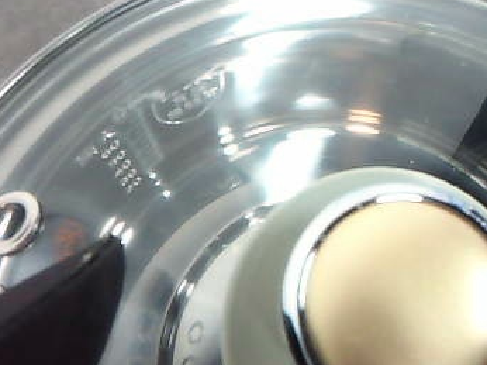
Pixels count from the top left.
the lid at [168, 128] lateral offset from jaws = Left by 6 cm.
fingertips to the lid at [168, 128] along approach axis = 9 cm.
